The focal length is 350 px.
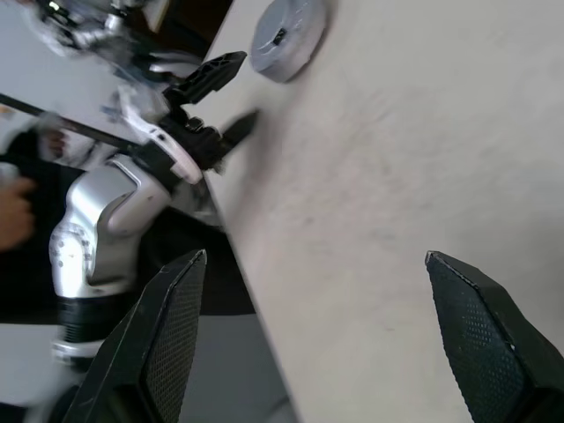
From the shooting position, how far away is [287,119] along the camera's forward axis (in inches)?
13.10

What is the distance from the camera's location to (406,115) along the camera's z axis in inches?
8.63

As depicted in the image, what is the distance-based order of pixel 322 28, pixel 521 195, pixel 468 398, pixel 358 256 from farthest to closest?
pixel 322 28 → pixel 358 256 → pixel 521 195 → pixel 468 398

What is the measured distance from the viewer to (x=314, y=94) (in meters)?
0.309

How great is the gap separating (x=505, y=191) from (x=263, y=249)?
194 millimetres

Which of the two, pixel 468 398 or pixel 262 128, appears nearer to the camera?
pixel 468 398

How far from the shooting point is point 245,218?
348 millimetres

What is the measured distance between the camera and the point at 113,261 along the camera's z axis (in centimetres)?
29.7

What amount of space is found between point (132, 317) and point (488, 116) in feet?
0.608

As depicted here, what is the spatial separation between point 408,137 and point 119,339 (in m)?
0.196

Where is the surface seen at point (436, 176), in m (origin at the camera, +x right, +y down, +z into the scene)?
(0.087, -0.019, 0.192)

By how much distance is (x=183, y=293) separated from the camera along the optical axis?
0.267ft

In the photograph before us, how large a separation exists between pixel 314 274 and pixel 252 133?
0.634 ft

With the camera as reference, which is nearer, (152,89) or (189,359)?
(189,359)

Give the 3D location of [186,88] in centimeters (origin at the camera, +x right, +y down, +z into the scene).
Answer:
(-8.6, -11.4, 32.3)

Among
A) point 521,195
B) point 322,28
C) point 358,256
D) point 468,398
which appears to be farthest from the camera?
point 322,28

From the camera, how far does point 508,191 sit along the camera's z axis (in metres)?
0.161

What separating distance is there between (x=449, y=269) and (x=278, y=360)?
0.643 feet

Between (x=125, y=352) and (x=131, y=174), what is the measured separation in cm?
25.2

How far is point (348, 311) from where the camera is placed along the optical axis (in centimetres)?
21.5

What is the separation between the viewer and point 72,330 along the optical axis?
0.296m

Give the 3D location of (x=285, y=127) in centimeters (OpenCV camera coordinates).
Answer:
(0.6, -8.0, 33.4)
